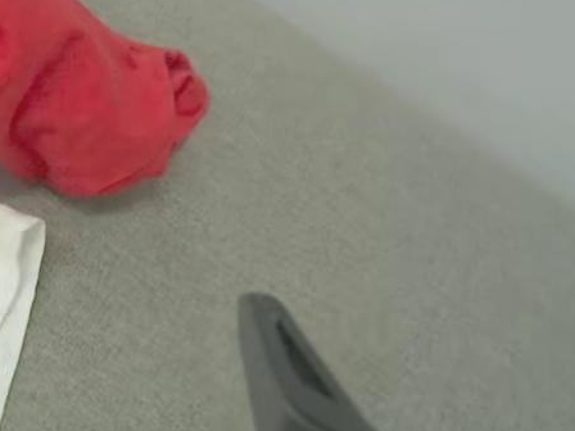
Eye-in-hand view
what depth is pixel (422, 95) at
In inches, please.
23.5 in from the camera.
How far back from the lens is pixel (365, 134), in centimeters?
Pixel (365, 134) sits about 38.6 cm away.
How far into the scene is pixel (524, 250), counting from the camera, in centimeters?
39.2 cm or so.
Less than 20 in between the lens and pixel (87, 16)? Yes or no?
Yes.
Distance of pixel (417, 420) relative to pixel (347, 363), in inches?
About 1.5 in apart.
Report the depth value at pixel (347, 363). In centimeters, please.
Looks like 28.3 cm.
